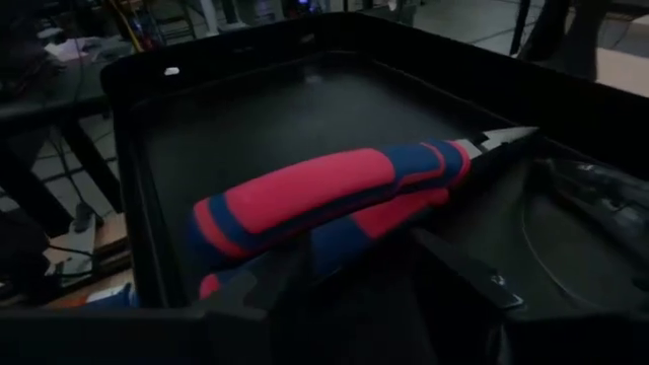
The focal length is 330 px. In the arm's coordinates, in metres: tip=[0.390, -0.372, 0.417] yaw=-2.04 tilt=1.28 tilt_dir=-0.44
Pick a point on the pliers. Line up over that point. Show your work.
Pliers: pixel (325, 198)
Spot straight below the gripper: (358, 240)
Error right in the picture ~ -0.009 m
Error up in the picture ~ -0.002 m
Picture right, in the arm's axes = (cos(yaw), sin(yaw)) = (cos(-2.04), sin(-2.04)) = (-0.452, -0.892)
Picture up, in the arm's axes = (-sin(yaw), cos(yaw)) = (0.892, -0.452)
Move = error right * picture right + error up * picture up = -0.009 * (-0.452, -0.892) + (-0.002) * (0.892, -0.452) = (0.002, 0.009) m
New position = tip + move = (0.390, -0.372) + (0.002, 0.009) = (0.392, -0.363) m
Distance to move = sqrt(0.002**2 + 0.009**2) = 0.009 m
Already lined up (within 0.02 m)? 0.009 < 0.02, so yes
